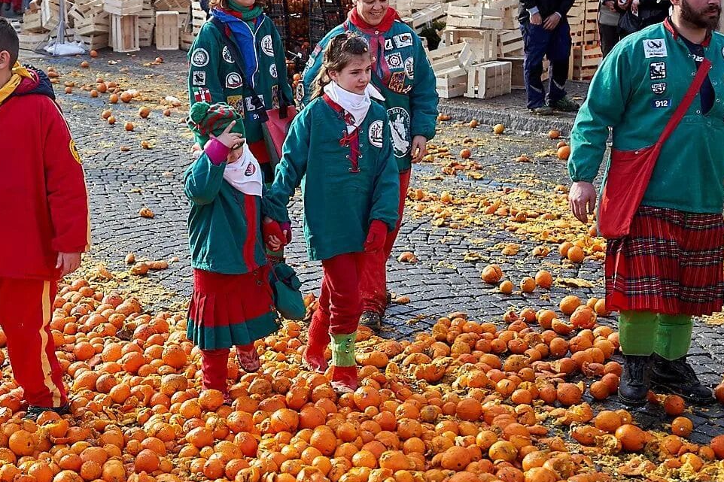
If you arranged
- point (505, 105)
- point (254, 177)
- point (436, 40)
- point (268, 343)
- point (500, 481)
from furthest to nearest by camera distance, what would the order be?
point (436, 40)
point (505, 105)
point (268, 343)
point (254, 177)
point (500, 481)

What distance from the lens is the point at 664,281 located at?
4.80 metres

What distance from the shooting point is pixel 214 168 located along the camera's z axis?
4.57 meters

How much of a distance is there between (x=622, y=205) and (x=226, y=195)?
1.88 metres

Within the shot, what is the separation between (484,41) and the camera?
553 inches

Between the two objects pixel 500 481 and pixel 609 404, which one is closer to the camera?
pixel 500 481

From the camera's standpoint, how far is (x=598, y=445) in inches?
181

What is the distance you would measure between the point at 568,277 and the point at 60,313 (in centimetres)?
344

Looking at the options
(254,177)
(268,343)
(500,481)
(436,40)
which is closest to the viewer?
(500,481)

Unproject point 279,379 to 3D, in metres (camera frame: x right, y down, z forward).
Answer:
(-0.42, 0.70, 5.05)

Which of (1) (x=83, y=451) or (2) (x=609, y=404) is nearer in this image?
(1) (x=83, y=451)

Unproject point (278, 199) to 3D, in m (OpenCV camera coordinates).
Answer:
(-0.42, -0.21, 4.95)

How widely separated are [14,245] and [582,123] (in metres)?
2.71

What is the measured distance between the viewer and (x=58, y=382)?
15.7 feet

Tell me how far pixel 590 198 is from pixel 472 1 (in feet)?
35.6

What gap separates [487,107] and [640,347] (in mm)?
8370

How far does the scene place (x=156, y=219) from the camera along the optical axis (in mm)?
8448

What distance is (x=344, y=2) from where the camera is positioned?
13.5 m

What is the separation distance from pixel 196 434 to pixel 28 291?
1007mm

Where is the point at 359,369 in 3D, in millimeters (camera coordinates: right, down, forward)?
(-14, 682, 5310)

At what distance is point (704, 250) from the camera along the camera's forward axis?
4.82m

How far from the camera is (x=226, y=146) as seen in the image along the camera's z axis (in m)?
4.60

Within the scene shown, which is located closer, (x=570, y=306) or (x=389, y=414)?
(x=389, y=414)
